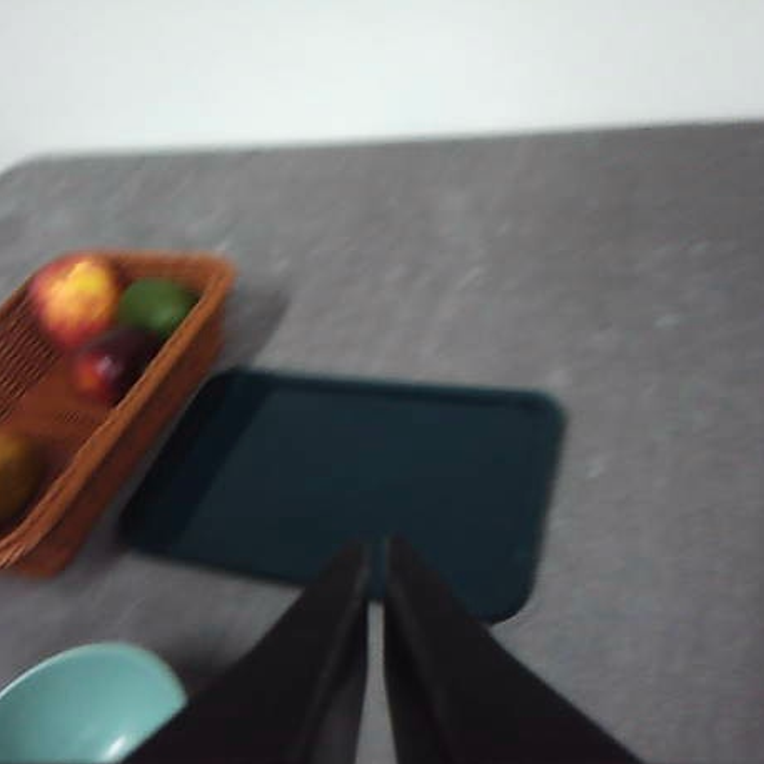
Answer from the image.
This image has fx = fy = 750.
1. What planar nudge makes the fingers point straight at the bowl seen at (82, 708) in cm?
left: 14.8 cm; down: 22.3 cm
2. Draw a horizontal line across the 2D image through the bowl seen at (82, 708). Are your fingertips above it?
yes
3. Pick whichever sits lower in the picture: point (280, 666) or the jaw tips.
point (280, 666)
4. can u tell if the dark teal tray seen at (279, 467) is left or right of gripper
left
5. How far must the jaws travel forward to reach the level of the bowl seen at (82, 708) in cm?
19.5 cm
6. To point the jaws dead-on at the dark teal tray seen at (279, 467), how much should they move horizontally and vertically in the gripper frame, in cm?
left: 6.1 cm; down: 16.2 cm
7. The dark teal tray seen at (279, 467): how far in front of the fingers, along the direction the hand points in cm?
34.0 cm
